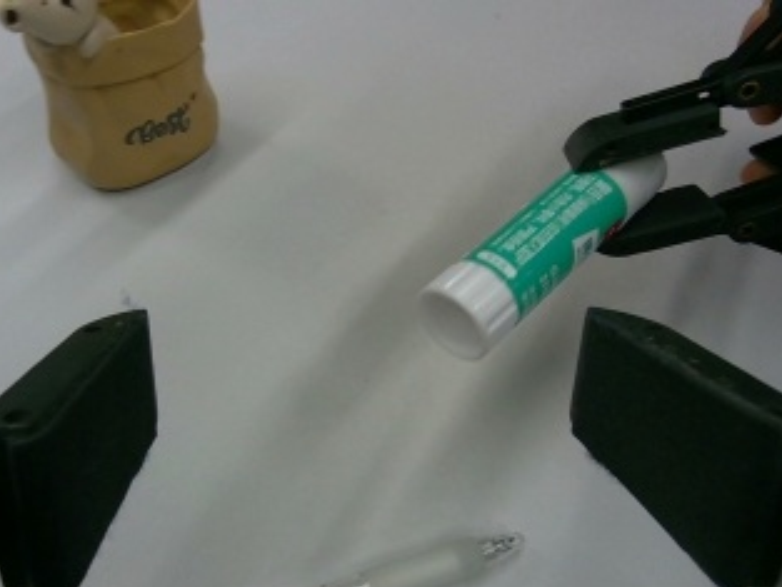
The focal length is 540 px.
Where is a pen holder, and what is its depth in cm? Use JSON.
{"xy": [133, 111], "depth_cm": 24.0}
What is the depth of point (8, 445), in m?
0.062
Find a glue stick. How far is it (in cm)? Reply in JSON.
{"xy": [493, 286], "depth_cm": 14.8}
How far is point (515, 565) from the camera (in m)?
0.180
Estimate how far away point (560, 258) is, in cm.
15.6
